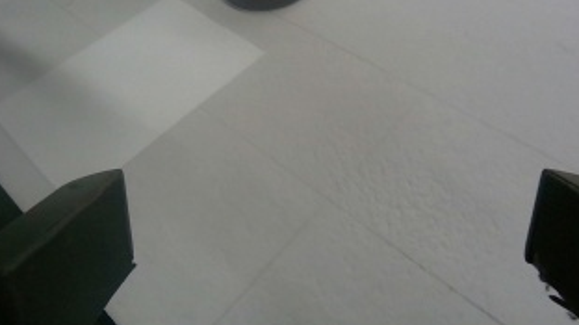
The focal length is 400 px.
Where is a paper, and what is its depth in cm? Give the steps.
Pixel: (128, 88)
Edge pixels: (21, 158), (226, 28)
Apparent span = √((226 - 21)² + (158 - 28)²) = 243 px
Real span ≈ 15.2 cm
Distance from the camera = focal length · real span / apparent span = 400 · 15.2 / 243 = 25.0 cm
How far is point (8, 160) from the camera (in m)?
0.233
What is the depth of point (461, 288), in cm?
17.7
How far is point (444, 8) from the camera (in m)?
0.278
